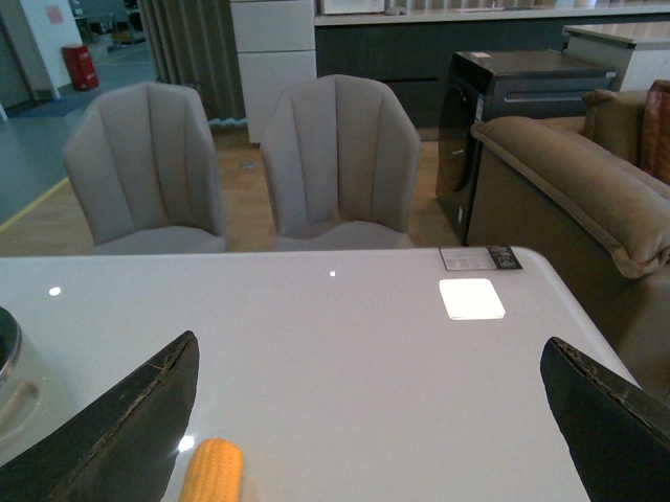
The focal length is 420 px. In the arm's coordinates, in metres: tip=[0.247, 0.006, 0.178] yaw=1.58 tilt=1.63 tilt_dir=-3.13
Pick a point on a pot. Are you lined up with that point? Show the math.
Pot: at (14, 378)
Going straight down, the gripper lands: below the image
Gap right in the image ≈ -0.309 m
Gap up in the image ≈ 0.207 m
Image right, in the arm's axes = (cos(yaw), sin(yaw)) = (cos(1.58), sin(1.58)) = (-0.009, 1.000)
Image up, in the arm's axes = (-sin(yaw), cos(yaw)) = (-1.000, -0.009)
Move = gap right · image right + gap up · image up = -0.309 · (-0.009, 1.000) + 0.207 · (-1.000, -0.009) = (-0.204, -0.311) m
New position = tip + move = (0.247, 0.006) + (-0.204, -0.311) = (0.043, -0.305) m
Distance to move = √((-0.204)² + (-0.311)²) = 0.372 m
Lined up (within 0.02 m)? 0.372 ≥ 0.02, so no
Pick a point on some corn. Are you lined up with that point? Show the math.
Corn: at (214, 468)
Going straight down, the gripper lands: below the image
Gap right in the image ≈ -0.128 m
Gap up in the image ≈ 0.172 m
Image right, in the arm's axes = (cos(yaw), sin(yaw)) = (cos(1.58), sin(1.58)) = (-0.009, 1.000)
Image up, in the arm's axes = (-sin(yaw), cos(yaw)) = (-1.000, -0.009)
Move = gap right · image right + gap up · image up = -0.128 · (-0.009, 1.000) + 0.172 · (-1.000, -0.009) = (-0.171, -0.130) m
New position = tip + move = (0.247, 0.006) + (-0.171, -0.130) = (0.076, -0.124) m
Distance to move = √((-0.171)² + (-0.130)²) = 0.215 m
Lined up (within 0.02 m)? 0.215 ≥ 0.02, so no
